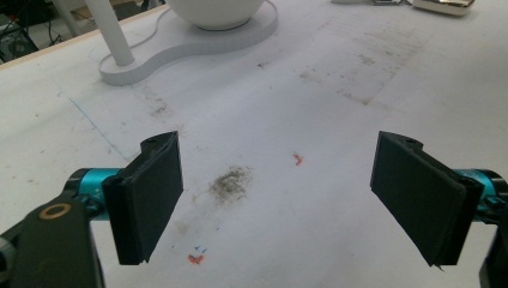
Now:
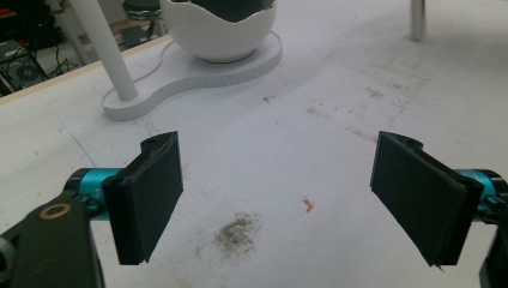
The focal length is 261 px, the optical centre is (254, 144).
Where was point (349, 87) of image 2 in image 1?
[342, 54]
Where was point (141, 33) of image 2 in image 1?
[136, 7]
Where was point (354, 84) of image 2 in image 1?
[347, 51]
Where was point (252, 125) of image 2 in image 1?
[246, 89]
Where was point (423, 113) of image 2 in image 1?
[412, 78]
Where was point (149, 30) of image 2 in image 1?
[143, 5]
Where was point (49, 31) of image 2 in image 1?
[40, 6]
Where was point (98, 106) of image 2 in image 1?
[96, 71]
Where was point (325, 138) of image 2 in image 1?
[316, 101]
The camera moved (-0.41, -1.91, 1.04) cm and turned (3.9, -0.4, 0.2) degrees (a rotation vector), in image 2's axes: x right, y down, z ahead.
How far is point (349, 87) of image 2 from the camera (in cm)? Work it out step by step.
Same point in image 1: (342, 54)
Lens distortion: small
Corrected for the turn = (342, 54) rotated by (-3.9, 0.4, -0.2) degrees = (342, 73)
Disparity in y = 73 − 87 = -14 px
Pixels from centre = 73 − 144 = -71 px
Depth = (focal length × move down − pixels from centre × move ahead) ÷ disparity = (261 × (-1.91) − (-71) × 1.04) ÷ (-14) = (-498.51 − (-73.84)) ÷ (-14) = -424.67 ÷ (-14) = 30.3 cm
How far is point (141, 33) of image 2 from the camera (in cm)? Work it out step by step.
Same point in image 1: (136, 7)
Lens distortion: small
Corrected for the turn = (136, 7) rotated by (-3.9, 0.4, -0.2) degrees = (142, 30)
Disparity in y = 30 − 33 = -3 px, too small to triangulate
Estimated depth ≈ 208.3 cm
